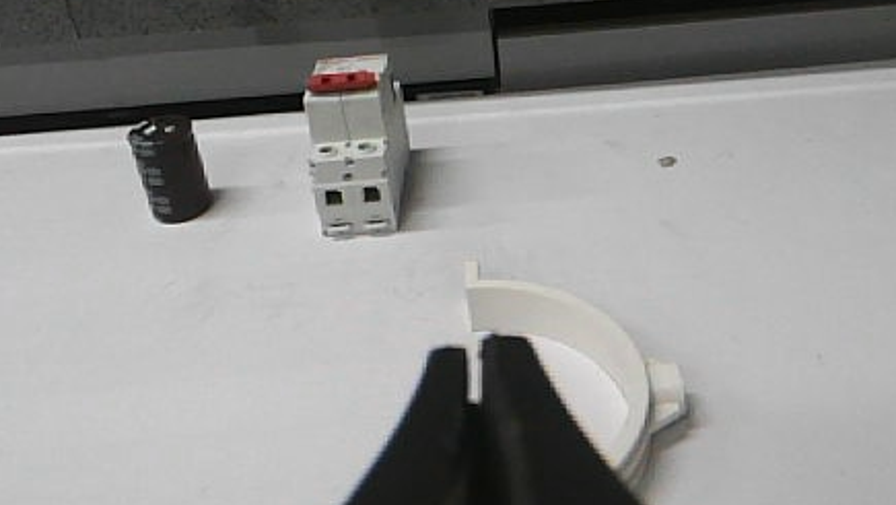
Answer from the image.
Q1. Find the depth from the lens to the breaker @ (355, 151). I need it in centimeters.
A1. 45.8 cm

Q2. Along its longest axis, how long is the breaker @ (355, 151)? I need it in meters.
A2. 0.083 m

